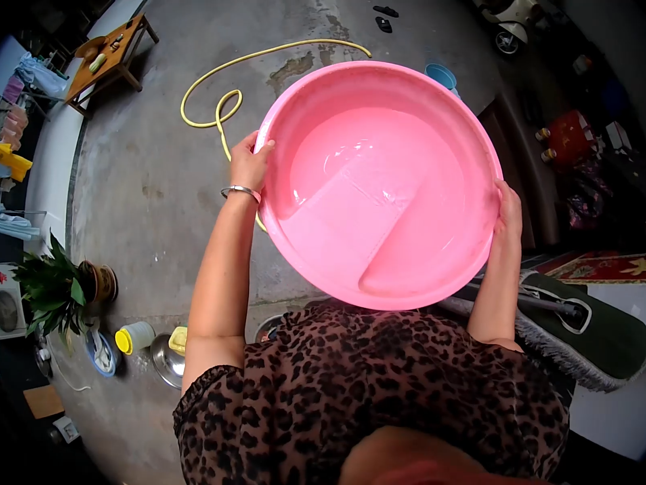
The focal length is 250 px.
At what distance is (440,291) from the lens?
393mm

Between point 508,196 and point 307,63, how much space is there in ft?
6.459

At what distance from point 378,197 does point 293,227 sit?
18.2 cm

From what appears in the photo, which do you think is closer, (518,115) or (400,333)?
(400,333)

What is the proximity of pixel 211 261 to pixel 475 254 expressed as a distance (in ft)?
1.502

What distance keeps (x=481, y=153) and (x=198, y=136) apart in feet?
6.158

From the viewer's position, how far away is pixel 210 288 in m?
0.317

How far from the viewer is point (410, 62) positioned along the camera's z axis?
162.0cm

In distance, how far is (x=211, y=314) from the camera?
308mm

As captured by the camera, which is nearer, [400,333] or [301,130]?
[400,333]

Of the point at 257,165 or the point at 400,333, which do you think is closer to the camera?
the point at 400,333

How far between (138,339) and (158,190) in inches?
42.27

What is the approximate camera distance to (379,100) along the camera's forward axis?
490 mm

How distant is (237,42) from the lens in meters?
1.667

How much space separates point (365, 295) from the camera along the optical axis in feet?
1.280

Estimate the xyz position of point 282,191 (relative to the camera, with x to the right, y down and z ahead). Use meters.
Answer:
(-0.074, -0.094, 0.445)

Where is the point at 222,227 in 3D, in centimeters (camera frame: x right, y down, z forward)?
(-14.1, -2.0, 32.6)

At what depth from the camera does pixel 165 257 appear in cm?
151.2

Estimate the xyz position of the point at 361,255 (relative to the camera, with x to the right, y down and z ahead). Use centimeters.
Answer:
(6.6, 2.3, 42.4)

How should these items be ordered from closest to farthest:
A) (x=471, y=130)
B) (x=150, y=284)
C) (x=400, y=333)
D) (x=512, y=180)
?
(x=400, y=333), (x=471, y=130), (x=512, y=180), (x=150, y=284)

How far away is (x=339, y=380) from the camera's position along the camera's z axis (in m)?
0.236

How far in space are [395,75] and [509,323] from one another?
56.0cm

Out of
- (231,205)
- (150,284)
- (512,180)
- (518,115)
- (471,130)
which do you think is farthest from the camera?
(150,284)
